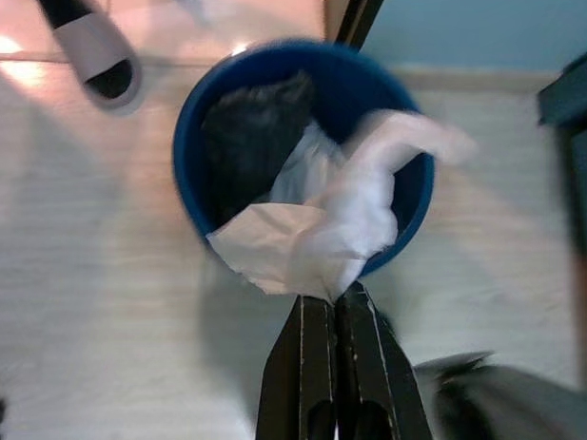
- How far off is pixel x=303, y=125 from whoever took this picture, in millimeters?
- About 528 mm.
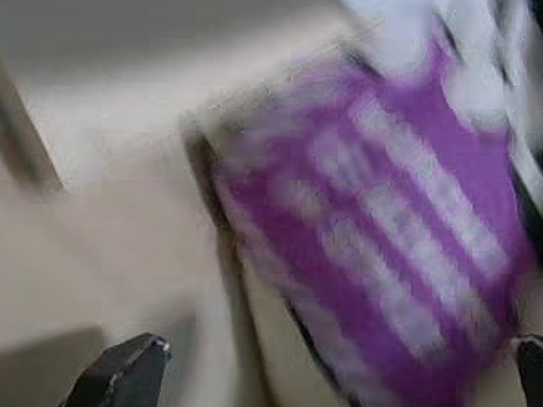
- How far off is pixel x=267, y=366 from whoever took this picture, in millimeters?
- About 195 mm.
